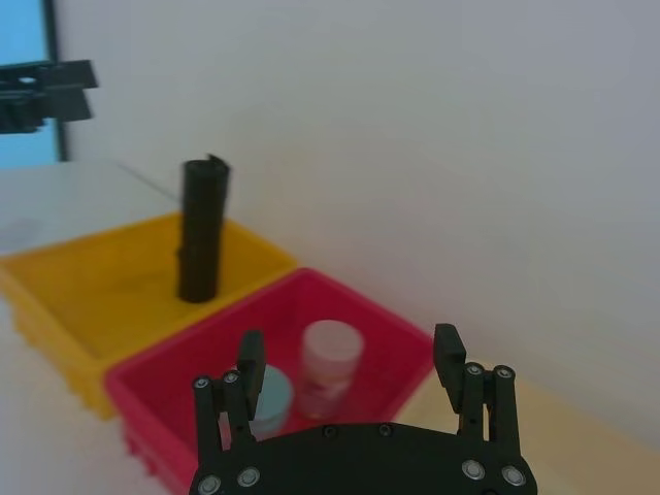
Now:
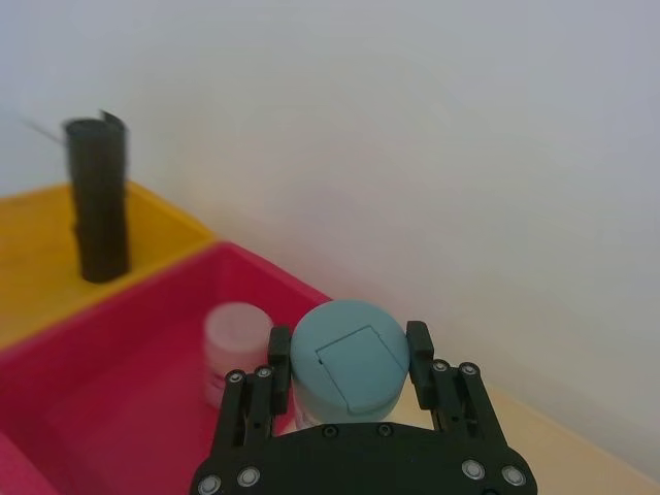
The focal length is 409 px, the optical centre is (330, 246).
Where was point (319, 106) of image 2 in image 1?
[395, 146]
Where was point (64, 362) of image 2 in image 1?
[183, 369]
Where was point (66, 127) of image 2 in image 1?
[184, 166]
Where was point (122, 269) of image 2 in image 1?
[213, 293]
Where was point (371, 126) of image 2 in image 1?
[445, 162]
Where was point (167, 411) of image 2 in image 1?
hidden
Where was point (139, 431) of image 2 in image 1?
hidden
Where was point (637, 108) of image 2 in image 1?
out of view
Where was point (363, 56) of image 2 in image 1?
[438, 102]
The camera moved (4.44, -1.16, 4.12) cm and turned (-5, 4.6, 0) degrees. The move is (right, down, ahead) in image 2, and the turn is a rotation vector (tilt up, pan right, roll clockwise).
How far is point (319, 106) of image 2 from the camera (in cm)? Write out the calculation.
In image 1: (395, 146)
Lens distortion: small
Corrected for the turn = (395, 146) rotated by (5, -4.6, 0) degrees = (363, 108)
Disparity in x = 363 - 319 = 44 px
Pixels from centre = 363 - 330 = 33 px
Depth = (focal length * move right - pixels from centre * move ahead) / disparity = (409 * 4.44 - 33 * 4.12) / 44 = (1815.96 - 135.96) / 44 = 1680 / 44 = 38.2 cm
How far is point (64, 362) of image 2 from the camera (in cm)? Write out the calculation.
In image 1: (183, 369)
Lens distortion: small
Corrected for the turn = (183, 369) rotated by (5, -4.6, 0) degrees = (149, 334)
Disparity in x = 149 - 64 = 85 px
Pixels from centre = 149 - 330 = -181 px
Depth = (focal length * move right - pixels from centre * move ahead) / disparity = (409 * 4.44 - (-181) * 4.12) / 85 = (1815.96 - (-745.72)) / 85 = 2561.68 / 85 = 30.1 cm
